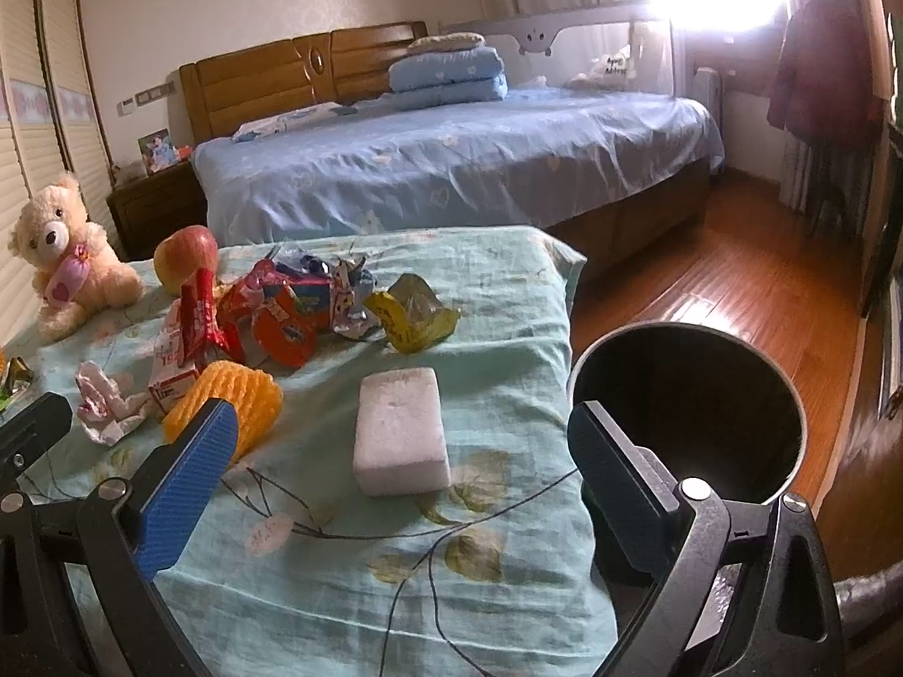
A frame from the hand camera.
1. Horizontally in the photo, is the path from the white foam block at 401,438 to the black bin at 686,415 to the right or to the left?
right
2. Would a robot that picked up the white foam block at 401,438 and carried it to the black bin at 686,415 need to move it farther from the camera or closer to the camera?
farther
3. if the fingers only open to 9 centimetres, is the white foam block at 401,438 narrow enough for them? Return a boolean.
true
